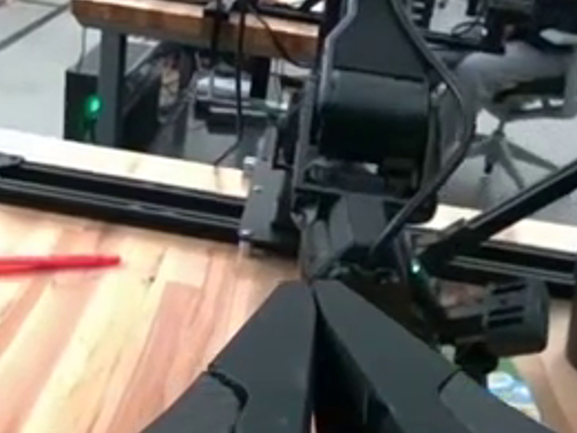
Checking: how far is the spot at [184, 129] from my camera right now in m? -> 2.8
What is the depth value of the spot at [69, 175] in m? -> 0.8
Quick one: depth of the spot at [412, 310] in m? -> 0.4
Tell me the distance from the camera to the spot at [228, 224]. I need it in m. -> 0.8
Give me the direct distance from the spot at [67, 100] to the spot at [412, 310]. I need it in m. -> 2.1
